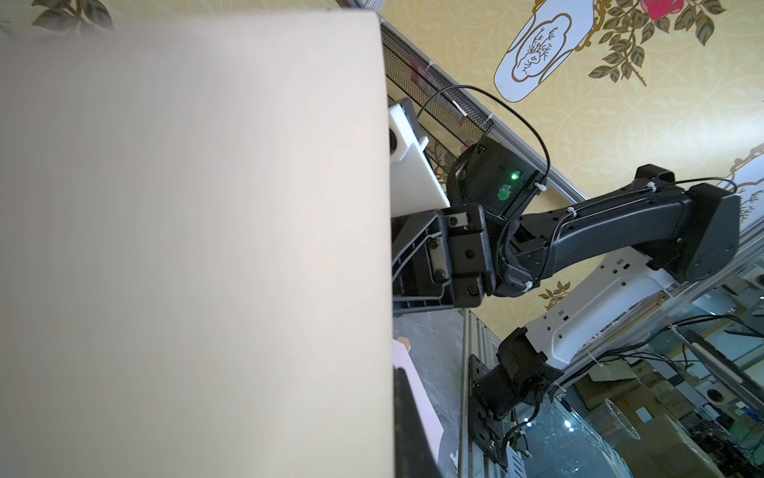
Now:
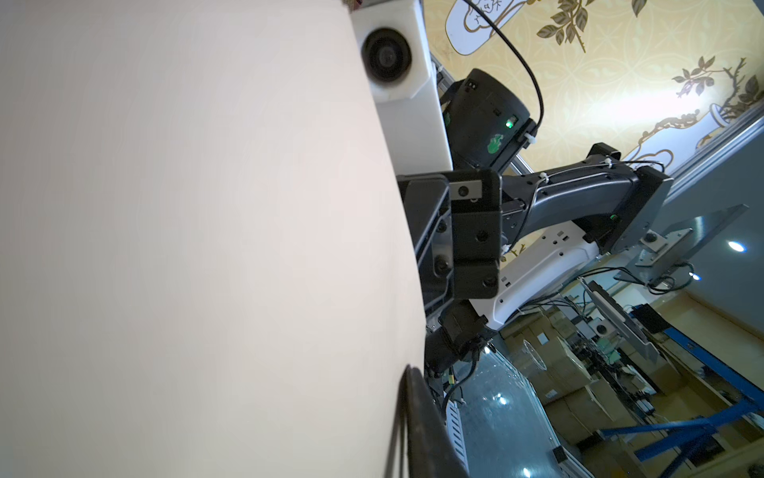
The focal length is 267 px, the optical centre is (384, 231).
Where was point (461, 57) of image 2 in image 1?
[511, 104]
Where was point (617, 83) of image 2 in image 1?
[690, 111]
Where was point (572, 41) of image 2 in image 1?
[629, 77]
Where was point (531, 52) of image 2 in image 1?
[583, 92]
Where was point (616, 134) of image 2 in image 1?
[698, 163]
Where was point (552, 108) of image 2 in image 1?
[614, 142]
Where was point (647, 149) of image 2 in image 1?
[744, 177]
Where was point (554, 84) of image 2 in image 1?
[614, 119]
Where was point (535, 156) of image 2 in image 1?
[600, 190]
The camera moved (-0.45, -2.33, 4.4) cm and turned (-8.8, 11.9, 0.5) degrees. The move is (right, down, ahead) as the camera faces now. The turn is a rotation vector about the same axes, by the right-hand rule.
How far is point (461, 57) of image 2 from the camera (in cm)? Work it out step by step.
Match in image 1: (511, 104)
Lens distortion: small, but non-square pixels can throw off triangulation
Estimated depth ≈ 64.7 cm
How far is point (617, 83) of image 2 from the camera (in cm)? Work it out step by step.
Match in image 1: (690, 111)
Lens distortion: small, but non-square pixels can throw off triangulation
Estimated depth ≈ 62.8 cm
